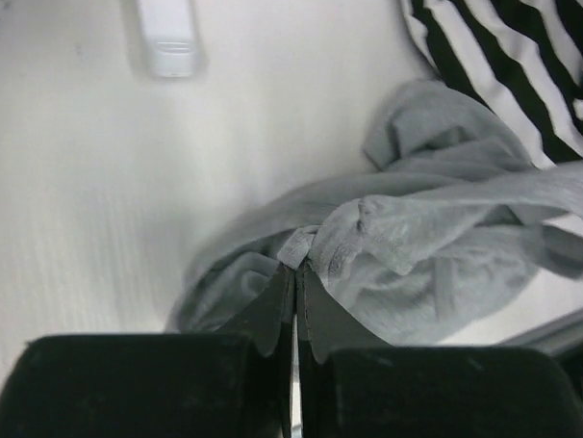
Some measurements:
point (346, 302) depth (from camera) (millimeters): 249
point (162, 146) to point (163, 153) dist (millimeters): 4
distance camera to point (162, 146) (millimeters): 240
